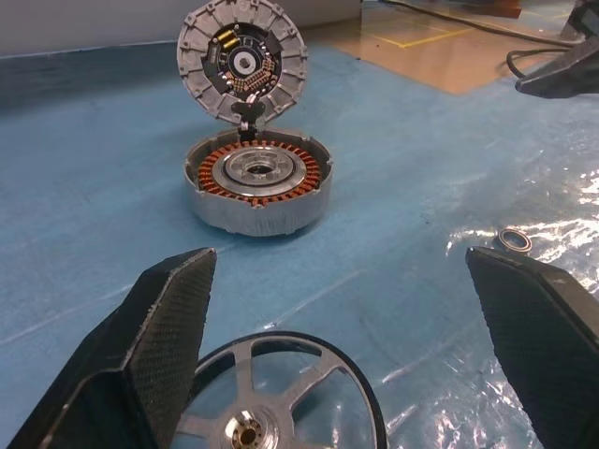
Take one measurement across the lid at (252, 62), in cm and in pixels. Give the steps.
Actual span ≈ 9.1 cm
Opposite edges: (178, 62), (306, 62)
Span in pixels = 306 - 178 = 128 px
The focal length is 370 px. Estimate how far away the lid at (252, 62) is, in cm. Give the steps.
Distance = focal length · actual span / span in pixels = 370 · 9.1 / 128 = 26.3 cm
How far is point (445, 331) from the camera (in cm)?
17.9
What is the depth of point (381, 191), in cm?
26.7
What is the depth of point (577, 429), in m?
0.063
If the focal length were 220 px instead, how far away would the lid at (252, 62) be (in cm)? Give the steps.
Distance = focal length · actual span / span in pixels = 220 · 9.1 / 128 = 15.6 cm
